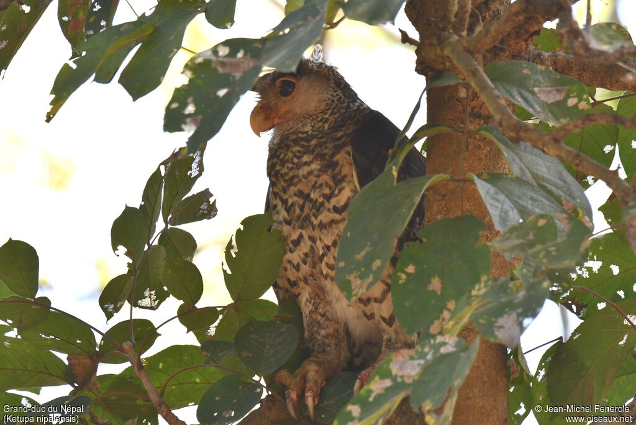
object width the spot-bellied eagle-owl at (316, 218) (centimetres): 20
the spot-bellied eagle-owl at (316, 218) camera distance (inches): 54
